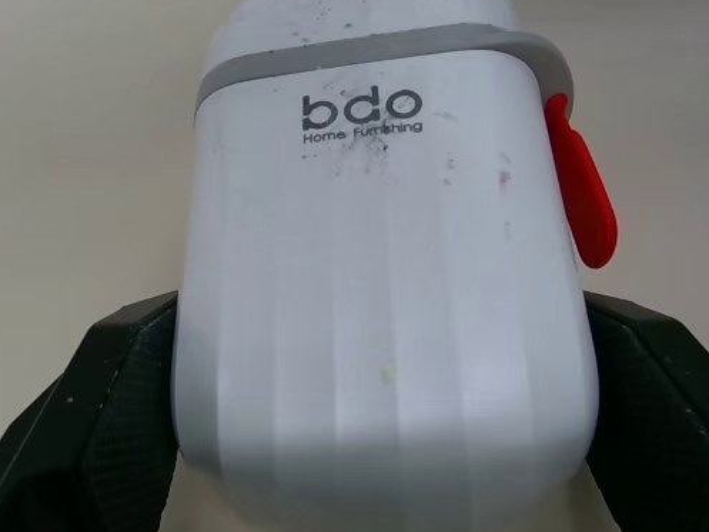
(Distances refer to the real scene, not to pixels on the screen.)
Prompt: Distance from point (347, 163) to point (575, 285)? Round it.
Response: 4 centimeters.

Prompt: How far into the scene is point (147, 398), counting from the camera? Round it.
Response: 8 centimeters.

Prompt: I'd like to know the distance between point (147, 398) and point (452, 191). Round it.
Response: 5 centimeters.

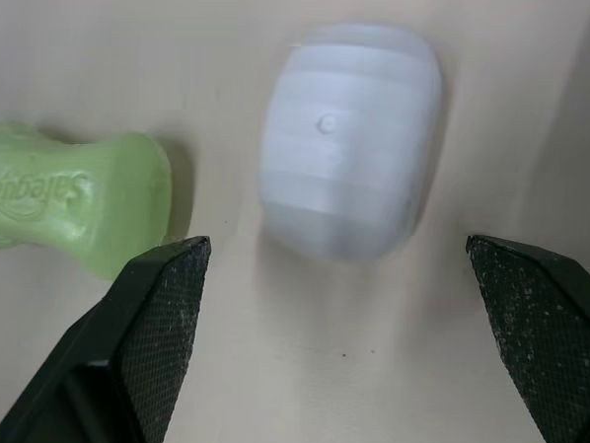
Prompt: Distance from point (500, 266) to point (271, 263)? Round it.
Response: 6 centimeters.

Prompt: How far into the scene is point (391, 332), counting from the camera? Round it.
Response: 10 centimeters.

Prompt: I'd like to know the distance between point (189, 329) and point (388, 362). Round it.
Response: 5 centimeters.

